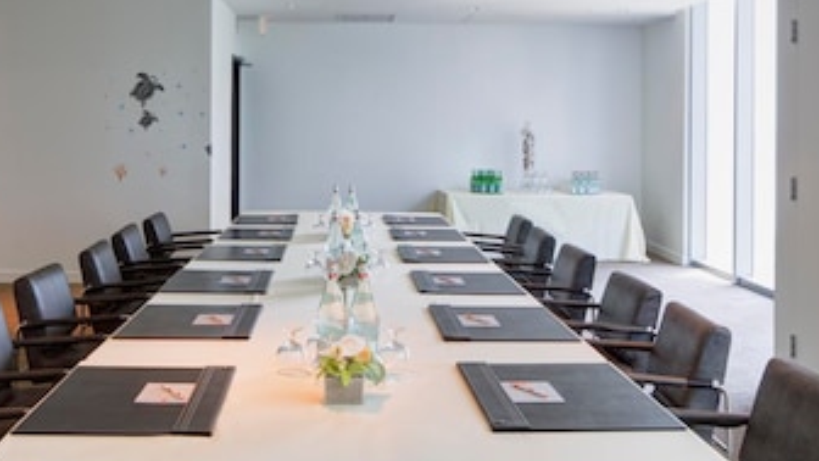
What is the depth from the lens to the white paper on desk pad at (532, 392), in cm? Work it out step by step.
Edges: (504, 393), (559, 392)
Physical size across the view ≈ 12.6 cm
Apparent size = √((559 − 504)² + (393 − 392)²) = 55 px
Focal length ≈ 960 px
Depth = focal length × physical size / apparent size = 960 × 12.6 / 55 = 219.9 cm
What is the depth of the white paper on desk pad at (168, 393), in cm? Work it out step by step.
Edges: (137, 393), (193, 394)
Physical size across the view ≈ 12.5 cm
Apparent size = √((193 − 137)² + (394 − 393)²) = 56 px
Depth = focal length × physical size / apparent size = 960 × 12.5 / 56 = 214.3 cm
